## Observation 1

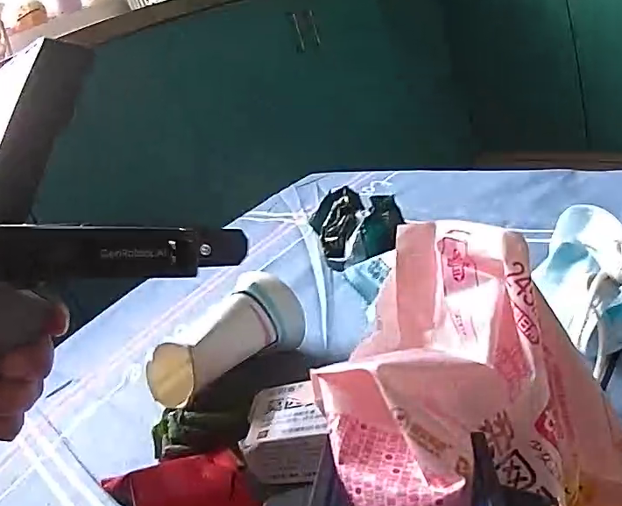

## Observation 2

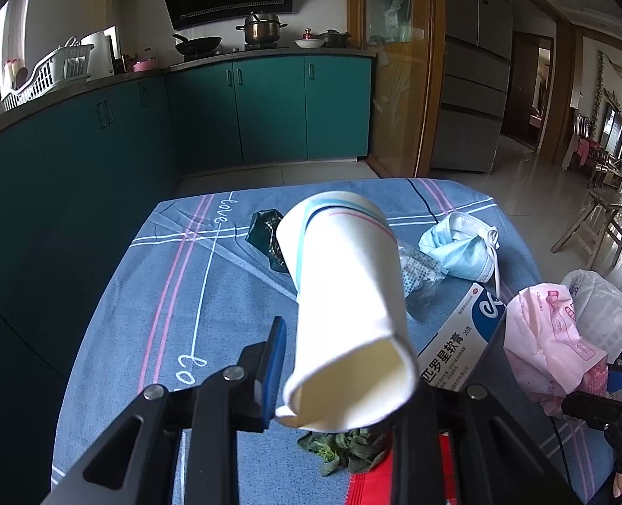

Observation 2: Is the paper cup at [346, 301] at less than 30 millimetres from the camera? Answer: No
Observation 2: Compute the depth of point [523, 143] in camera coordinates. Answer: 3113 millimetres
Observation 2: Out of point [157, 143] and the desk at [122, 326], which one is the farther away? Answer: Point [157, 143]
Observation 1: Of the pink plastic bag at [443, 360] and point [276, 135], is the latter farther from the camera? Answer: Yes
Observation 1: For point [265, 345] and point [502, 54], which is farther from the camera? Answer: Point [502, 54]
